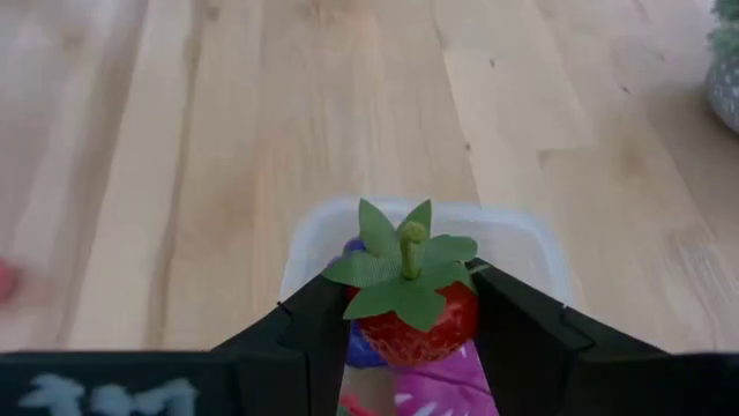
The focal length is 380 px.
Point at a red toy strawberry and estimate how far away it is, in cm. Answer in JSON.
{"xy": [411, 306], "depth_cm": 8.3}
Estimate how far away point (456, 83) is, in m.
0.28
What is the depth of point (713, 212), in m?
0.23
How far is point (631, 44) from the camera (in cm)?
30.1
